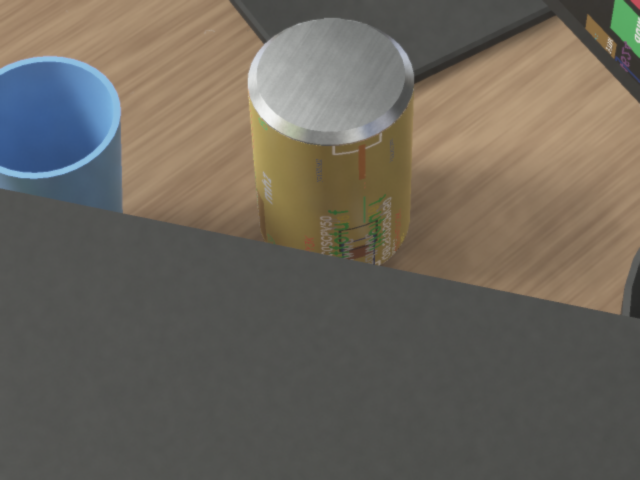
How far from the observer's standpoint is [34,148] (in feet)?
2.78

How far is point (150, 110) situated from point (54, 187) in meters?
0.16

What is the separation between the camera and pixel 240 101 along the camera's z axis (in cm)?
93.5

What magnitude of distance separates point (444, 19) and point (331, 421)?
20.14 inches

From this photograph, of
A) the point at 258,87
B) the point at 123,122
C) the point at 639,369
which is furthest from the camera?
the point at 123,122

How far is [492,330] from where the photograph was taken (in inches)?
19.18

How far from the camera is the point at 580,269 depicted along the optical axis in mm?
869

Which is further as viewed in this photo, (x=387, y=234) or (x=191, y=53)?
(x=191, y=53)

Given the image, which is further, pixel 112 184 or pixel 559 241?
pixel 559 241

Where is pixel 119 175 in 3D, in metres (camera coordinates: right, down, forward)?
(-0.091, -0.029, 0.816)

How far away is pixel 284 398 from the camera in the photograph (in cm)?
47.6

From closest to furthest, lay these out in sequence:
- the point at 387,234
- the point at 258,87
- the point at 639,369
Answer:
1. the point at 639,369
2. the point at 258,87
3. the point at 387,234

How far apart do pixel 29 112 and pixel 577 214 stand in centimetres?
27.1

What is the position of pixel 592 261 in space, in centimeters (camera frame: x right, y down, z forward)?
(13.1, 1.0, 87.1)

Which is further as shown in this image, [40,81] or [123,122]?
[123,122]

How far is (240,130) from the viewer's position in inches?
36.37

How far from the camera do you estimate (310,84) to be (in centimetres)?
79.6

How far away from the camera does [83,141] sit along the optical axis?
84.5 cm

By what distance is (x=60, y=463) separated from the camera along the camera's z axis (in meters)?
0.47

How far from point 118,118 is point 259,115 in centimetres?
6.2

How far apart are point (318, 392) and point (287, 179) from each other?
341 millimetres

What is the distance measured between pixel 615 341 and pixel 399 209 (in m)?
0.37

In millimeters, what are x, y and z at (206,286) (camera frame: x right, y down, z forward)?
(-31, 13, 497)
